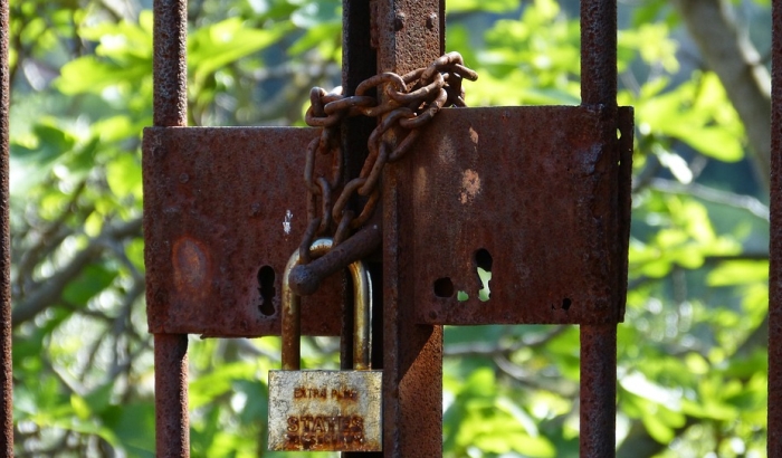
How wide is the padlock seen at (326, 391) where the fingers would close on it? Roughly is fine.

0.05 metres

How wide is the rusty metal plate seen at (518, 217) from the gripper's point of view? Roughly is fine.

0.11 metres

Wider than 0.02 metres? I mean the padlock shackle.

Yes

